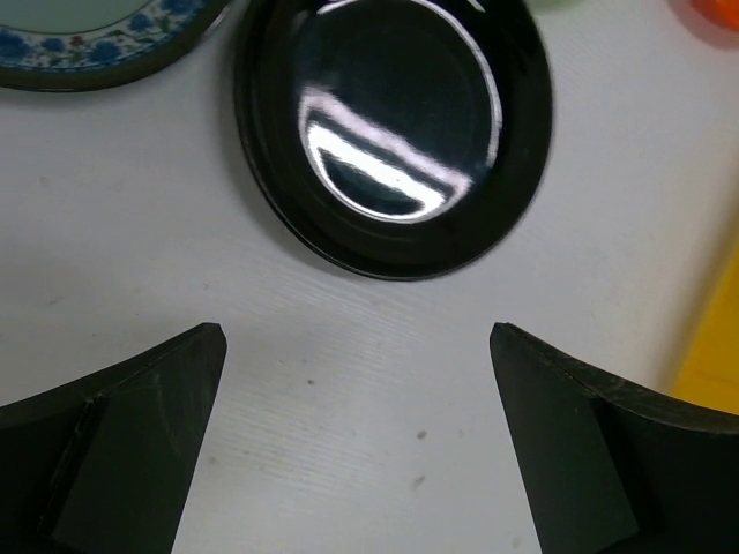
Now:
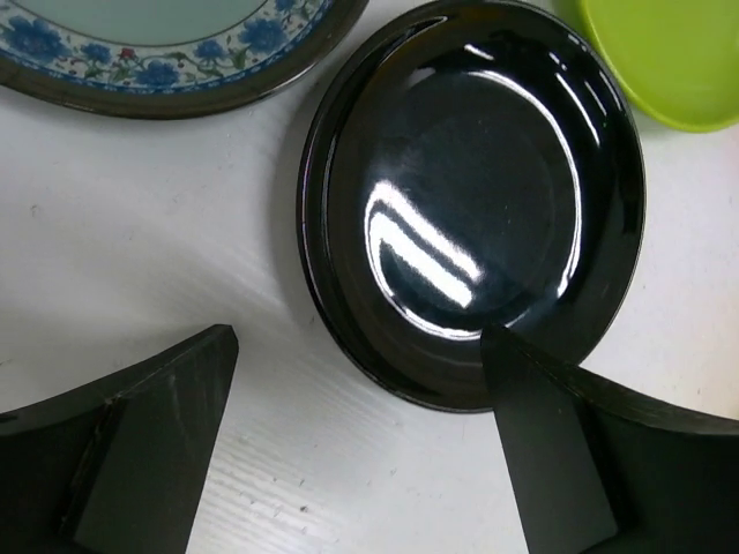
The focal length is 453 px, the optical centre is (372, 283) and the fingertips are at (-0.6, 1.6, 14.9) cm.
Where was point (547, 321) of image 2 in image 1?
[483, 191]
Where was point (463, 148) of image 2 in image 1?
[374, 58]
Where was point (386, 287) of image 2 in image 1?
[335, 189]
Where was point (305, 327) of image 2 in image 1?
[277, 236]
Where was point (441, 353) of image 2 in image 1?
[395, 235]
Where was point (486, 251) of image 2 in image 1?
[416, 141]
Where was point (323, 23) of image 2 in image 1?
out of view
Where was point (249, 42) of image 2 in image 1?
[169, 8]
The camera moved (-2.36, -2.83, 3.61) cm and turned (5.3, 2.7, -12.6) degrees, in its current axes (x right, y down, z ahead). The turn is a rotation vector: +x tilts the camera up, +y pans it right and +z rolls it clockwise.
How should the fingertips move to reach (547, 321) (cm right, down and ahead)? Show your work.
In image 1: (483, 191)
Lens distortion: small
Corrected for the turn = (483, 191) rotated by (-5.3, -2.7, 12.6) degrees = (472, 258)
Parallax in x = 472 - 547 = -75 px
Pixels from centre = 472 - 372 = 100 px
Depth = (focal length · move right - pixels from centre · move ahead) / parallax = (453 · (-2.36) - 100 · 3.61) / (-75) = (-1069.08 - 361) / (-75) = -1430.08 / (-75) = 19.1 cm
Right of the camera = (x - centre x) · depth / focal length = (547 - 372) · 19.1 / 453 = 7.4 cm
Down from the camera = (y - centre y) · depth / focal length = (321 - 283) · 19.1 / 453 = 1.6 cm
Offset = (right, down, depth) - fingertips = (7.4, 1.6, 19.1) - (-0.6, 1.6, 14.9) = (8.0, 0.0, 4.2) cm
Would closing now pinch that exact spot? no
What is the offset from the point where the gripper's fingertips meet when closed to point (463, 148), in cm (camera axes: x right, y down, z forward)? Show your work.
In image 1: (374, 58)
Lens distortion: small
Corrected for the turn = (374, 58) rotated by (-5.3, -2.7, 12.6) degrees = (396, 111)
Parallax in x = 396 - 463 = -67 px
Pixels from centre = 396 - 372 = 24 px
Depth = (focal length · move right - pixels from centre · move ahead) / parallax = (453 · (-2.36) - 24 · 3.61) / (-67) = (-1069.08 - 86.64) / (-67) = -1155.72 / (-67) = 17.2 cm
Right of the camera = (x - centre x) · depth / focal length = (463 - 372) · 17.2 / 453 = 3.5 cm
Down from the camera = (y - centre y) · depth / focal length = (148 - 283) · 17.2 / 453 = -5.1 cm
Offset = (right, down, depth) - fingertips = (3.5, -5.1, 17.2) - (-0.6, 1.6, 14.9) = (4.1, -6.7, 2.3) cm
Would closing now pinch that exact spot? no
